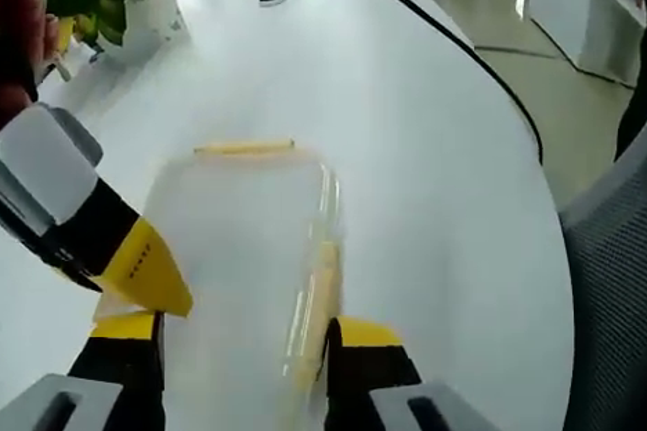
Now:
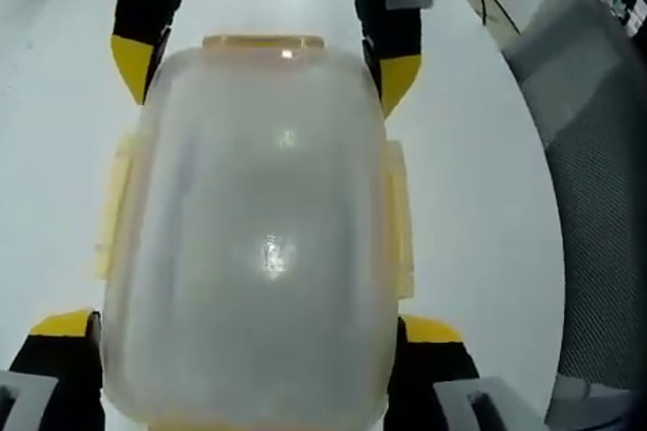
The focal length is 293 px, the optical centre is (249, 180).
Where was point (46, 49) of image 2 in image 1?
hidden
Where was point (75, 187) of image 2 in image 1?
hidden
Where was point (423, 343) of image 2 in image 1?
on the gripper
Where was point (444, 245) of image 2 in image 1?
out of view
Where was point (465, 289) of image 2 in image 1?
out of view
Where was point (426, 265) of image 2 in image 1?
out of view
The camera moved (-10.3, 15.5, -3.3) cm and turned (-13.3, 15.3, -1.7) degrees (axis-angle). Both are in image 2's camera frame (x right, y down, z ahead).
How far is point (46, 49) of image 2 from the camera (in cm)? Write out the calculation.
Match in image 1: hidden, so can't triangulate
Estimated depth ≈ 27.6 cm
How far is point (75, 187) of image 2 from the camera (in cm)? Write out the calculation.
Match in image 1: hidden, so can't triangulate
Estimated depth ≈ 19.5 cm
